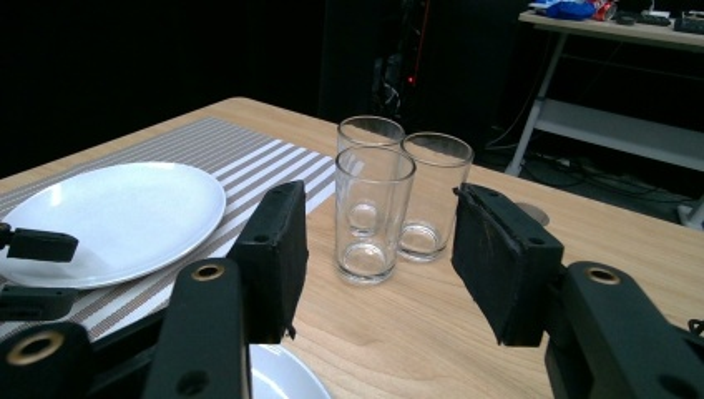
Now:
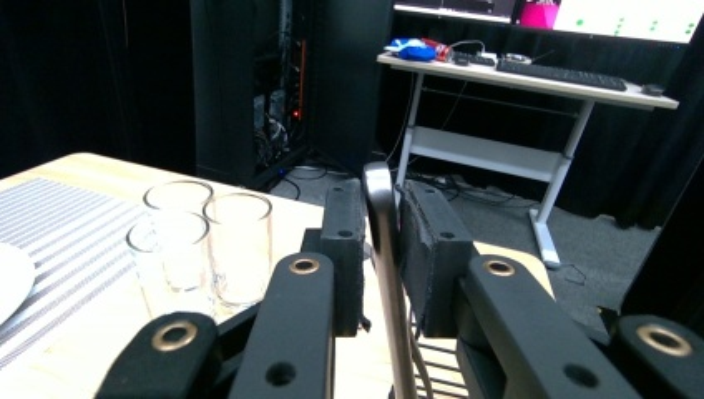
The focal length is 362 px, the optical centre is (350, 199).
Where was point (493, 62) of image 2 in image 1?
[669, 21]
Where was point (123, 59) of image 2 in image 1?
[260, 16]
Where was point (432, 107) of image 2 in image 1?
[569, 77]
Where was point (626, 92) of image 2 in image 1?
out of view
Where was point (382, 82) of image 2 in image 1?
[516, 44]
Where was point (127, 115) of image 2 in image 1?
[258, 71]
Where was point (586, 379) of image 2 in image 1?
on the gripper
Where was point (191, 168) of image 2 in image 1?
hidden
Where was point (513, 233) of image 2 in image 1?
hidden
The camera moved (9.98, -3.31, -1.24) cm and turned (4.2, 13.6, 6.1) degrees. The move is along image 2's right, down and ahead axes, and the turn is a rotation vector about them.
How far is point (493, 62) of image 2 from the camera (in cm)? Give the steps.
Match in image 1: (669, 21)
Lens distortion: small
Without the rotation = (669, 21) rotated by (-4.2, -13.6, -6.1) degrees = (519, 53)
Shift in x = 519 - 493 = 26 px
Pixels from centre = 519 - 350 = 169 px
Depth = (focal length * move right - pixels from centre * move ahead) / shift = (362 * 9.98 - 169 * (-1.24)) / 26 = (3612.76 - (-209.56)) / 26 = 3822.32 / 26 = 147.0 cm
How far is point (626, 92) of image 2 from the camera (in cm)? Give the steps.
Match in image 1: out of view, so can't triangulate
Depth: about 119.5 cm
